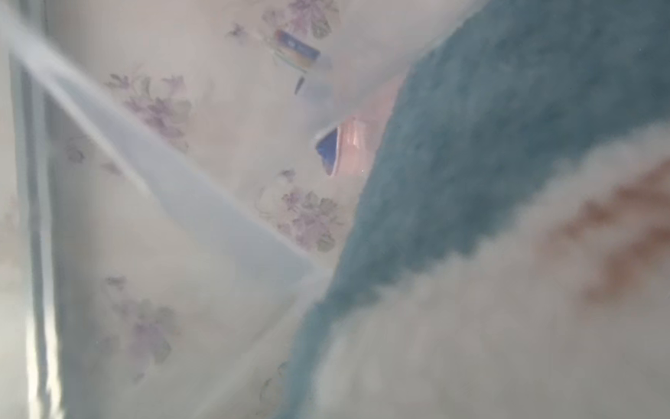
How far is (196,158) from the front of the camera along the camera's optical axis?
0.566 metres

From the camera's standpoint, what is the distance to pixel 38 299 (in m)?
0.535

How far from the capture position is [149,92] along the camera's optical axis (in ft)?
1.779

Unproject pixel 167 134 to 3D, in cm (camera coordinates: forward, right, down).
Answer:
(55.5, -18.2, -7.9)

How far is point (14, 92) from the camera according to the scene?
19.35 inches

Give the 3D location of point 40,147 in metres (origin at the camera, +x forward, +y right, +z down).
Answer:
(0.502, -0.289, -0.059)

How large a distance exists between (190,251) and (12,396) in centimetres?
22.4

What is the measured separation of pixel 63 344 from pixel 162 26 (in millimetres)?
330

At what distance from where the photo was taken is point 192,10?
53.4 centimetres

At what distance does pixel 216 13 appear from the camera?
540 mm

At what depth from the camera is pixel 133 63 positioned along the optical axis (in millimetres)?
533

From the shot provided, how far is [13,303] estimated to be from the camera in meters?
0.555

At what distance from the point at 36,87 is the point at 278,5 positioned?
258mm

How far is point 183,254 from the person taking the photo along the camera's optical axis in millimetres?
584

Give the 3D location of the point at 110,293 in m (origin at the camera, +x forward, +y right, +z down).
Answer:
(0.572, -0.241, 0.080)
